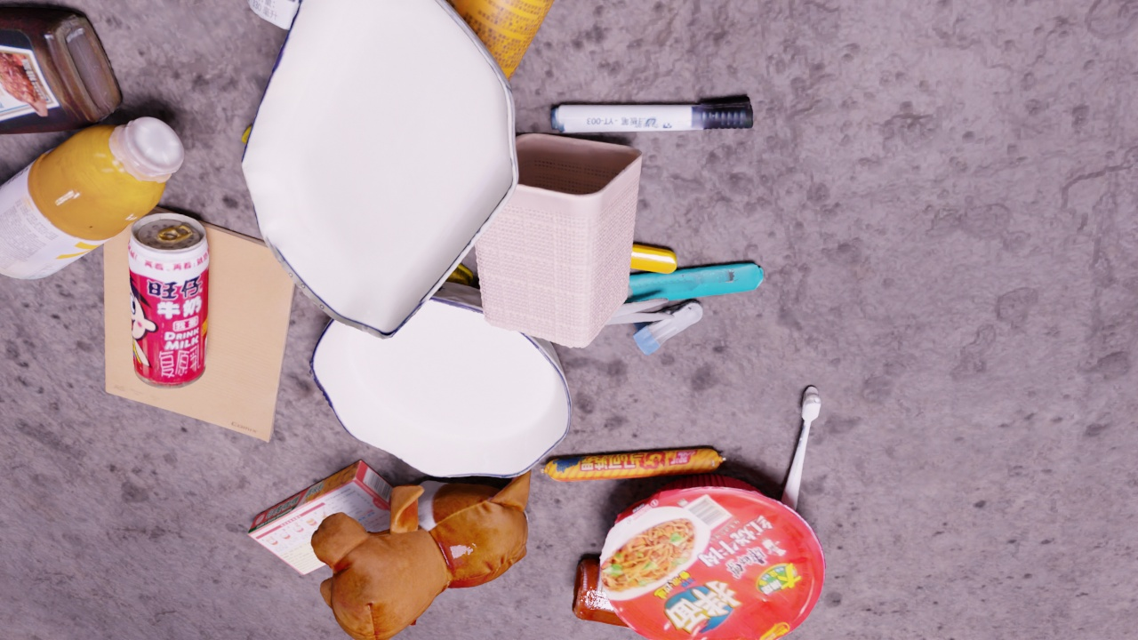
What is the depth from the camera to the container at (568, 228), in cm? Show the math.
Edges: (557, 134), (557, 344)
True size parallel to the image plane ≈ 13.7 cm
Apparent size = 344 - 134 = 210 px
Focal length ≈ 820 px
Depth = focal length · true size / apparent size = 820 · 13.7 / 210 = 53.5 cm
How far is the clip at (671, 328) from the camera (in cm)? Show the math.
Edges: (637, 346), (700, 302)
True size parallel to the image plane ≈ 5.9 cm
Apparent size = √((700 - 637)² + (346 - 302)²) = 77 px
Depth = focal length · true size / apparent size = 820 · 5.9 / 77 = 62.8 cm
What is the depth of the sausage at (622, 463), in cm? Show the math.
Edges: (542, 471), (724, 458)
True size parallel to the image plane ≈ 16.0 cm
Apparent size = √((724 - 542)² + (471 - 458)²) = 182 px
Depth = focal length · true size / apparent size = 820 · 16.0 / 182 = 72.1 cm
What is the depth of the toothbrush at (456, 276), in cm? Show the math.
Edges: (242, 134), (478, 287)
True size parallel to the image plane ≈ 20.4 cm
Apparent size = √((478 - 242)² + (287 - 134)²) = 281 px
Depth = focal length · true size / apparent size = 820 · 20.4 / 281 = 59.5 cm
